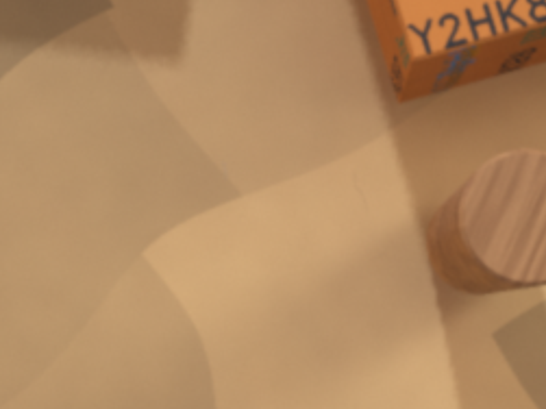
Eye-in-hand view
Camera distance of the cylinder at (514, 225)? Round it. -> About 0.15 m from the camera.
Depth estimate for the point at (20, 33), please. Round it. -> The depth is 0.22 m.
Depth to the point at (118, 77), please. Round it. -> I'd say 0.22 m.
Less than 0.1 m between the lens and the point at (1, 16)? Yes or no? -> no
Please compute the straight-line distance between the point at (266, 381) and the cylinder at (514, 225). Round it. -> Roughly 0.08 m in a straight line.
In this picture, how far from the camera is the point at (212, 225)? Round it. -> The depth is 0.21 m.
